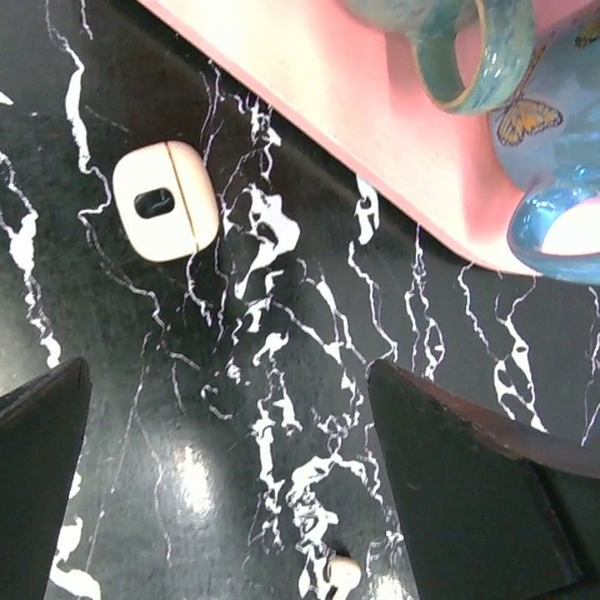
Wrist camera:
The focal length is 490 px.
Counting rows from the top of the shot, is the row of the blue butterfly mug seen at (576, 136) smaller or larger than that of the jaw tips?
Smaller.
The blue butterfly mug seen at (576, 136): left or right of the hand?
Right.
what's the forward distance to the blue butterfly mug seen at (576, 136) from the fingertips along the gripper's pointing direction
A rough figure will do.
3in.
